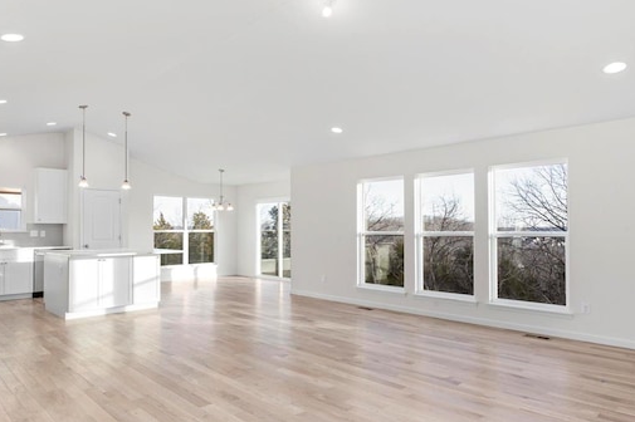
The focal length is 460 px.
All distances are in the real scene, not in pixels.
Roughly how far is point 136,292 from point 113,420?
4.11 meters

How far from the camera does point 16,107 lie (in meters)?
5.75

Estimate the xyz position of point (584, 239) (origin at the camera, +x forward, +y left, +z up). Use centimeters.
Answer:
(525, -294, -32)

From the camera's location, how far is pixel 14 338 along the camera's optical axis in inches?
192

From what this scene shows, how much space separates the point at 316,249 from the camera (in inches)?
321

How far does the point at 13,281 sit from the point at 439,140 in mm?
7221

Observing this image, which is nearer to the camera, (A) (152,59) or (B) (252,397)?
(B) (252,397)

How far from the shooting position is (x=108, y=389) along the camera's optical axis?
132 inches

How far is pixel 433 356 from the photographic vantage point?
4494mm

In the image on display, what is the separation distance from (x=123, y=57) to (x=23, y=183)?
17.7ft

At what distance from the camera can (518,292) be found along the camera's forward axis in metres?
5.84

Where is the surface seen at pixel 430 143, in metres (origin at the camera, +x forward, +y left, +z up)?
(6.46, -1.55, 0.93)

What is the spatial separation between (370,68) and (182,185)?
738 centimetres

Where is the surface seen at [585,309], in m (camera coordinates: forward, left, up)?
(5.22, -2.94, -1.09)

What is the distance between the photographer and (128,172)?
31.9ft

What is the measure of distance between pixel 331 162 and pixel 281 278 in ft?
12.6

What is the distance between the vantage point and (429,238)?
22.2ft

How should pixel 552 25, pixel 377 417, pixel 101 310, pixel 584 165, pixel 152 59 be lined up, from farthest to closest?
1. pixel 101 310
2. pixel 584 165
3. pixel 152 59
4. pixel 552 25
5. pixel 377 417

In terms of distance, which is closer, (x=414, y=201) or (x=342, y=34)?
(x=342, y=34)

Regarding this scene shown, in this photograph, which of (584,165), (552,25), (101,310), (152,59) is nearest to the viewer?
(552,25)

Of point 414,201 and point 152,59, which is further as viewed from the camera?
point 414,201

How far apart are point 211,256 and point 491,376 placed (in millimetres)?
8611

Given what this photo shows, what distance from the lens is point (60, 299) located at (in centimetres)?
610
